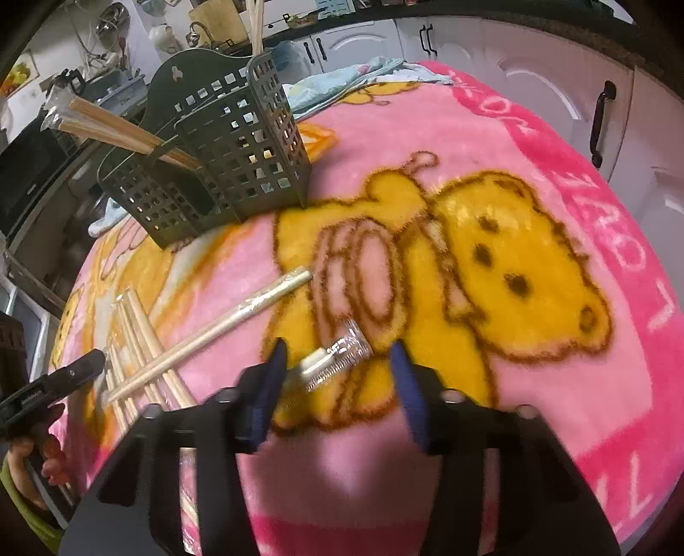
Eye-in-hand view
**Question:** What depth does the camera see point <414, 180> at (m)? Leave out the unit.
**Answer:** 0.183

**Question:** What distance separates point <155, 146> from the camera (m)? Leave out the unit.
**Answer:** 0.140

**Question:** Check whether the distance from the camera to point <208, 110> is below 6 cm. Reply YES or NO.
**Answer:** NO

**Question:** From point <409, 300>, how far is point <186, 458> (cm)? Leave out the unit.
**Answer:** 15.9

